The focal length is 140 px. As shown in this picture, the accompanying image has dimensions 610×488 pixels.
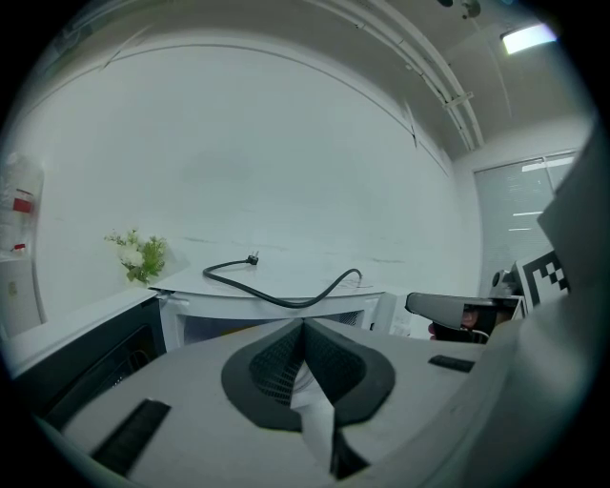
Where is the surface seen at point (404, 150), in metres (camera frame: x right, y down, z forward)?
(0.767, -0.733, 0.870)

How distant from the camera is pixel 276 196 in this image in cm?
49.8

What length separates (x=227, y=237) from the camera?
17.09 inches

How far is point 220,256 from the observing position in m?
0.42

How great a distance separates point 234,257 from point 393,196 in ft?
2.86

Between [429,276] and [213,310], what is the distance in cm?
136.6

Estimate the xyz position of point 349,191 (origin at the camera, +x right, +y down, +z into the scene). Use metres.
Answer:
(0.199, -0.245, 0.623)

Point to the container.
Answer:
[312, 399]

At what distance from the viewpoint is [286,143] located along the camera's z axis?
1.686 feet

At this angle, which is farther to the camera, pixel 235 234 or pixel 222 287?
pixel 235 234

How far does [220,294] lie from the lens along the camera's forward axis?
154 mm

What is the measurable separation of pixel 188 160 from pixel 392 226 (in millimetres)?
984

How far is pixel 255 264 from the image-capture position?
440mm

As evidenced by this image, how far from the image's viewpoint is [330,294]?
211 mm

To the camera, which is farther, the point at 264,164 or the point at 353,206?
the point at 353,206

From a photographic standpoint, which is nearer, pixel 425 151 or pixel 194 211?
pixel 194 211

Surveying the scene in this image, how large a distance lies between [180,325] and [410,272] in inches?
42.40

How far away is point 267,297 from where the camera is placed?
16.9 centimetres
